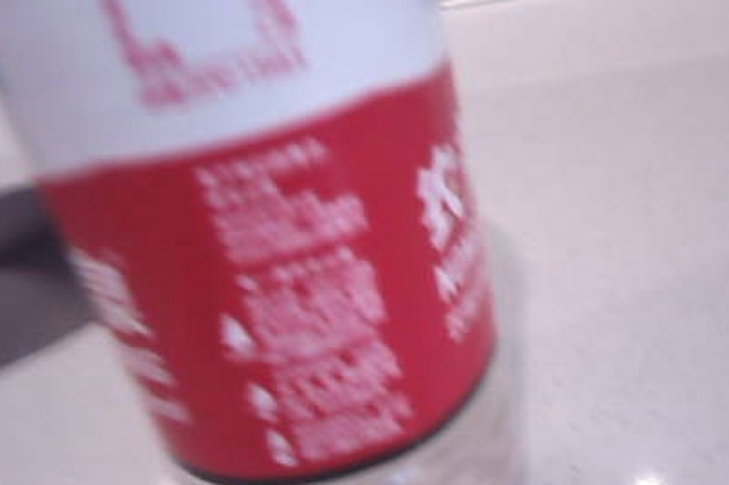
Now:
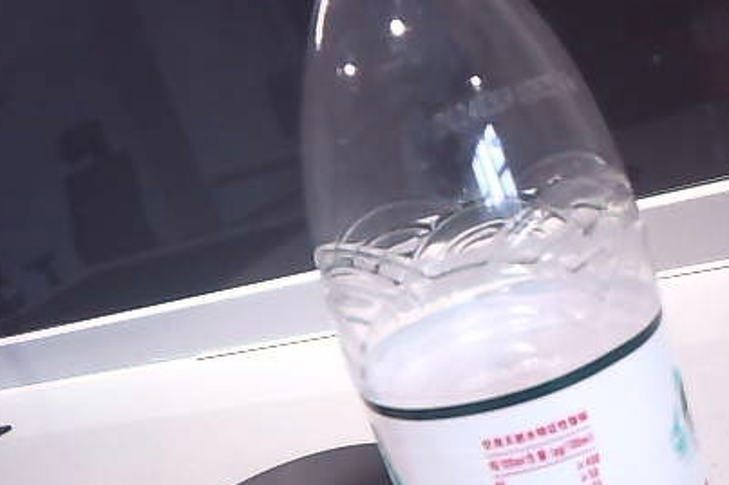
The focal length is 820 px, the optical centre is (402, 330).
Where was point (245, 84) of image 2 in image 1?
out of view
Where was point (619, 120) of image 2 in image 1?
out of view
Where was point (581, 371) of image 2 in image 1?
out of view
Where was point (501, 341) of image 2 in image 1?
out of view
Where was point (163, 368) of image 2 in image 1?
out of view
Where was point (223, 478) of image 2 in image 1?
out of view
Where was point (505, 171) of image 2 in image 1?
out of view
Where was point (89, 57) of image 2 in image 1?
out of view
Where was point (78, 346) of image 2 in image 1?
out of view
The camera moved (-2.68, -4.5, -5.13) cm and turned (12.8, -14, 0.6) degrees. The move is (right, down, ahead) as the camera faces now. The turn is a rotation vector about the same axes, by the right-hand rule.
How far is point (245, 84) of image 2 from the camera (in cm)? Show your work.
In image 1: out of view, so can't triangulate
Depth by eye ≈ 65.8 cm
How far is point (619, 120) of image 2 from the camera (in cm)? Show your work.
In image 1: out of view, so can't triangulate
Depth by eye ≈ 56.9 cm
